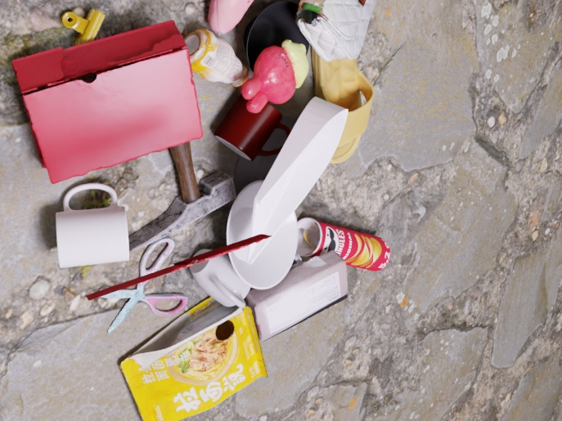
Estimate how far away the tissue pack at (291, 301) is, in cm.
127.6
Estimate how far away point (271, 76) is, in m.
1.07
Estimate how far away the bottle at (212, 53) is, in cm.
107.5
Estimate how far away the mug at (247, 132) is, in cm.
114.1
